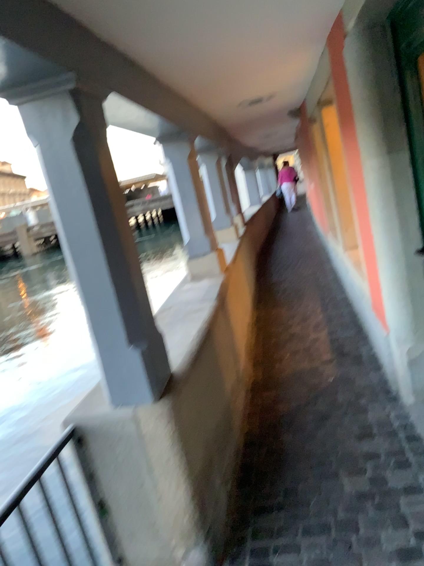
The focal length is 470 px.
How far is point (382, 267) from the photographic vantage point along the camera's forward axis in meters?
2.63

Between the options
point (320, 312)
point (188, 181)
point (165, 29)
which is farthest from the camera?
point (320, 312)

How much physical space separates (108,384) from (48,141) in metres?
0.90

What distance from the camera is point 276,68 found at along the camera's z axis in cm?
347

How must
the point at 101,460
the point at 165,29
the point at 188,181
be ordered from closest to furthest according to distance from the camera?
the point at 101,460 → the point at 165,29 → the point at 188,181

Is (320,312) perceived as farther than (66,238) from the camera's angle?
Yes

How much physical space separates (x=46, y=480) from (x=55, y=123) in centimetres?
116

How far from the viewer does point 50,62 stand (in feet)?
4.44

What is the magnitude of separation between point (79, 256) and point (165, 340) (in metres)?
0.76

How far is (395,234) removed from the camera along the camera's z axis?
248 centimetres

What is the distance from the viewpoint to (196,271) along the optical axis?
3.63 meters

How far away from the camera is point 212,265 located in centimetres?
368

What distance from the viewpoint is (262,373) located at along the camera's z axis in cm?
337

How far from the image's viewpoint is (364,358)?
3236mm

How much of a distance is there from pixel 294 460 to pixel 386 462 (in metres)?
0.44

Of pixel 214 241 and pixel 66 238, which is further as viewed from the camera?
pixel 214 241

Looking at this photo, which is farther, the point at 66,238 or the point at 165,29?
the point at 165,29

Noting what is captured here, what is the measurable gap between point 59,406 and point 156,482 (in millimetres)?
468

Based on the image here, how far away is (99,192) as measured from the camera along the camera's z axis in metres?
1.60

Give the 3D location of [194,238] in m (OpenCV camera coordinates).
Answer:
(-0.13, -0.30, 3.74)

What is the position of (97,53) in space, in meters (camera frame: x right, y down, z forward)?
(-0.40, -0.78, 1.65)

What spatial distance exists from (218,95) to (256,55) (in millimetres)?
716

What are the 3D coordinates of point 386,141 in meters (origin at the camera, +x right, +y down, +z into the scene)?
(0.85, -0.66, 2.30)
